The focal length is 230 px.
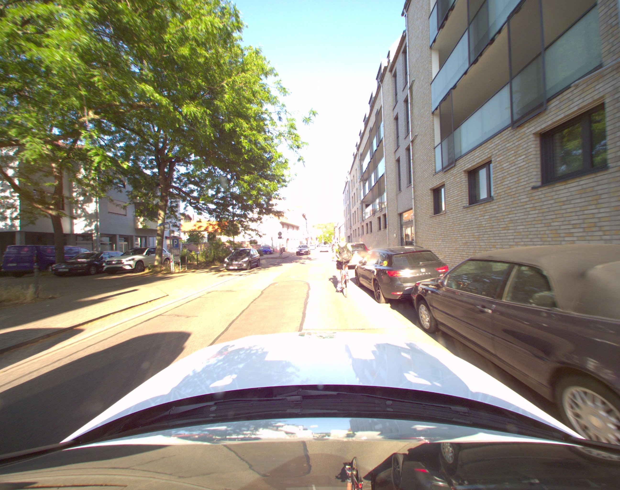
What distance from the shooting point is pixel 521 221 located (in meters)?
5.77

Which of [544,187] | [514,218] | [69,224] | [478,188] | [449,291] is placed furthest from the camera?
[69,224]

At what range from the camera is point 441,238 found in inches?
385

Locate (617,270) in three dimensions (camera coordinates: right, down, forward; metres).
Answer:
(2.28, 0.20, 1.74)

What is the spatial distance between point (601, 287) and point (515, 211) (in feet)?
17.5

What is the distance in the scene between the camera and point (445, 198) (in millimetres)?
9305

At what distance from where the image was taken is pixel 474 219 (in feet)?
24.8

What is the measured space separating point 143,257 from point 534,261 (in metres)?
18.6

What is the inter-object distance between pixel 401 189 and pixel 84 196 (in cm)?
2593

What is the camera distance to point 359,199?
3135 cm

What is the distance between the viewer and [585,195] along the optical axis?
4.33 m

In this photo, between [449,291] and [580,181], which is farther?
[580,181]

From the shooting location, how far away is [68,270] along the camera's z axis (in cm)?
1329

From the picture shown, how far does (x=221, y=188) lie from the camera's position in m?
10.2

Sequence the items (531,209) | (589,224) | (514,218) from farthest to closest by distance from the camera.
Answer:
1. (514,218)
2. (531,209)
3. (589,224)

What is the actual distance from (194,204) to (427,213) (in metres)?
16.7

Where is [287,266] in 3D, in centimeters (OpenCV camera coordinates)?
(-198, 169, 1730)

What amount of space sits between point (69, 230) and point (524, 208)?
2937cm

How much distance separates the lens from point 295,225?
204 ft

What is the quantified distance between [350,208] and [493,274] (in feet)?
144

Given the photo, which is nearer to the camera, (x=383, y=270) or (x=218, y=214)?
(x=383, y=270)

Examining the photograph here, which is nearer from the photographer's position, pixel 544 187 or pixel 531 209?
pixel 544 187

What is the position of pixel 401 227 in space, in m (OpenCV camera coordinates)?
(5.92, -1.11, 15.70)
